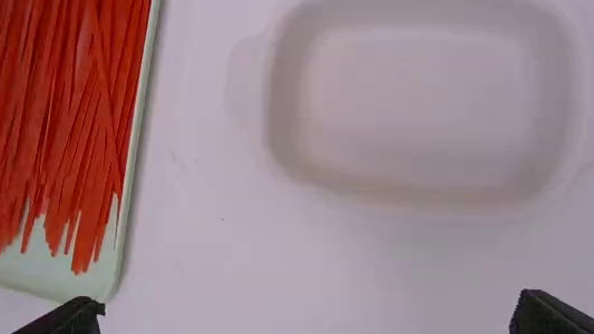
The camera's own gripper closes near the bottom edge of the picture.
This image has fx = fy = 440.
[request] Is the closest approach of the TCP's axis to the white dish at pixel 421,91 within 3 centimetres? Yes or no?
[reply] no
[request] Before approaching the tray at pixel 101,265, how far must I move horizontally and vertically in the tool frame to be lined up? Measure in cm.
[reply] 16.6 left, then 15.8 down
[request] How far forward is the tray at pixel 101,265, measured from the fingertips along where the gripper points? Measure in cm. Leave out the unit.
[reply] 20.7
